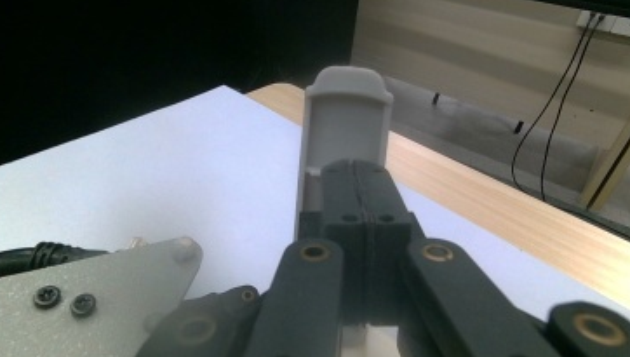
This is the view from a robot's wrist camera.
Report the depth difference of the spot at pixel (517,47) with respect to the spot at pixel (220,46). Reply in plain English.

Roughly 34.5 cm farther from the camera.

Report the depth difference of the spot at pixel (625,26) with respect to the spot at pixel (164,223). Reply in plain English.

Roughly 69.4 cm farther from the camera.

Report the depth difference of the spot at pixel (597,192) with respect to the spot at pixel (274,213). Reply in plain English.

Roughly 96.6 cm farther from the camera.

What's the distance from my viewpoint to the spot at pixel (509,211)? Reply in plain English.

Somewhere near 35.9 cm.

